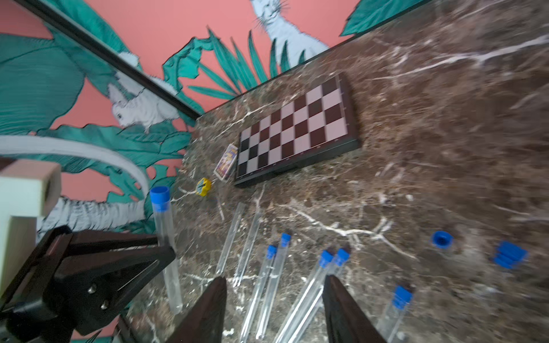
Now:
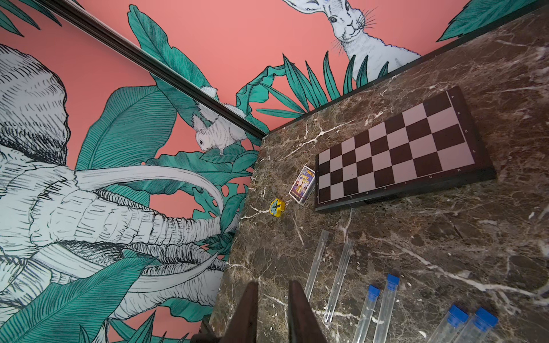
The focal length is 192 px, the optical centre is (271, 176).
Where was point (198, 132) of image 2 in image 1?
[115, 104]
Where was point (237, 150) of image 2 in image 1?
[167, 130]
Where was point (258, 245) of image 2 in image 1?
[183, 227]
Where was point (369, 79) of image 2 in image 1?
[291, 65]
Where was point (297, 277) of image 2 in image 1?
[215, 251]
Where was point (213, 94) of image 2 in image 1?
[135, 63]
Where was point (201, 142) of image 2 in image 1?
[119, 116]
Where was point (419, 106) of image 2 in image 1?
[317, 88]
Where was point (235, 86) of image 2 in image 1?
[160, 56]
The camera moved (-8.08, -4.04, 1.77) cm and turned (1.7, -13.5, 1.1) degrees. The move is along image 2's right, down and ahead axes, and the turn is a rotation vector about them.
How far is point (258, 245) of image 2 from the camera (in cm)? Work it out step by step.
In image 1: (183, 227)
Lens distortion: small
With the camera's turn undone = (183, 227) rotated by (-1.7, 13.5, -1.1) degrees = (234, 230)
Parallax in x = 234 - 258 = -24 px
Pixels from centre = 234 - 271 = -37 px
Depth = (focal length * move right - pixels from centre * move ahead) / parallax = (192 * (-8.08) - (-37) * 1.77) / (-24) = (-1551.36 - (-65.49)) / (-24) = -1485.87 / (-24) = 61.9 cm
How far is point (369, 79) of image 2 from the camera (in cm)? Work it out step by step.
In image 1: (291, 65)
Lens distortion: small, but non-square pixels can throw off triangulation
Depth by eye ≈ 50.2 cm
